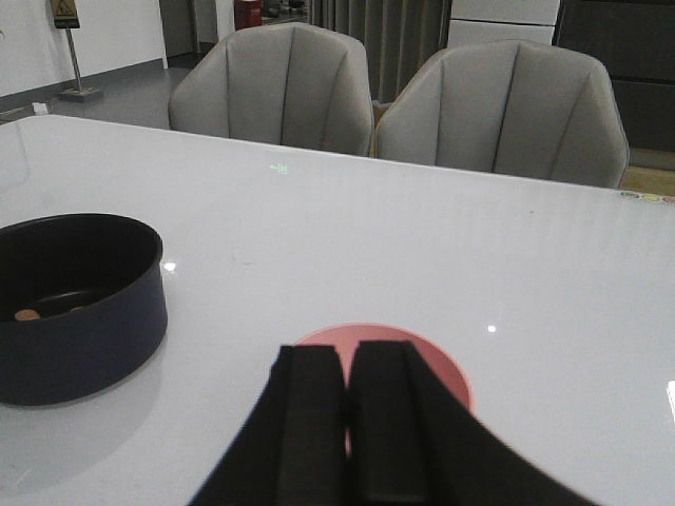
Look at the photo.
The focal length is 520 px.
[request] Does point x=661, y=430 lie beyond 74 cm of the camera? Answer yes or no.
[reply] No
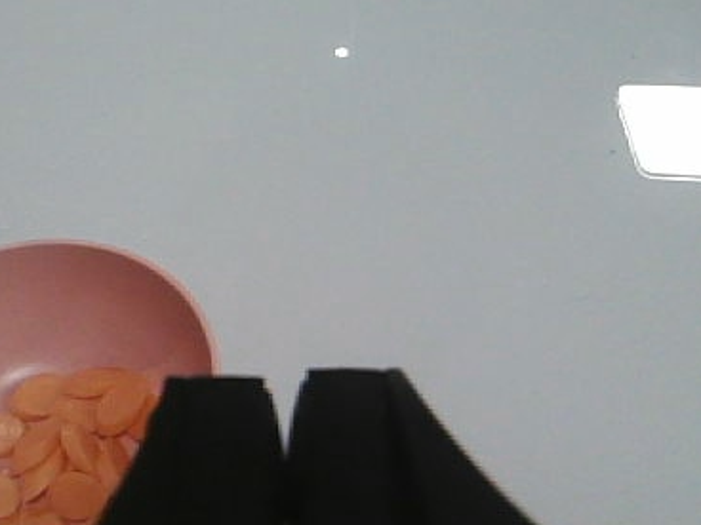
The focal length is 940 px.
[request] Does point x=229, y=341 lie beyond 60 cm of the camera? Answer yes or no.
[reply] No
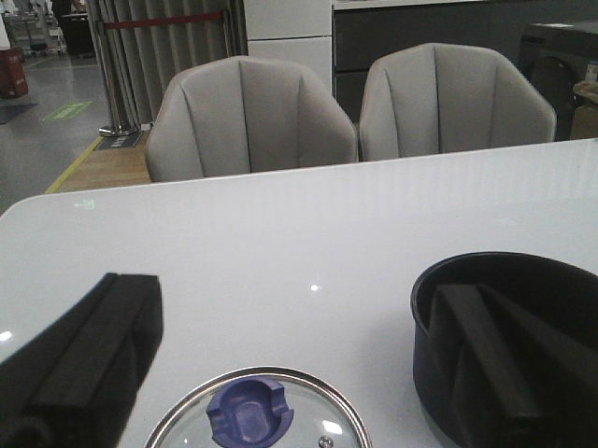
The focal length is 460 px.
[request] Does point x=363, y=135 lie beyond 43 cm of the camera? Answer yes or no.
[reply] Yes
